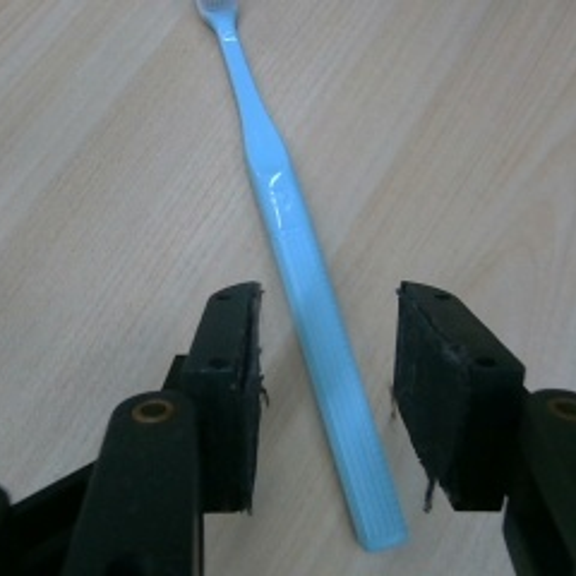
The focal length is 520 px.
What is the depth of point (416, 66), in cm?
16.8
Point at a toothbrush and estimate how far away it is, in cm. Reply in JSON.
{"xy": [363, 474], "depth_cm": 13.1}
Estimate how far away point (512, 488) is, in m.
0.073
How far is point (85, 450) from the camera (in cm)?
13.5
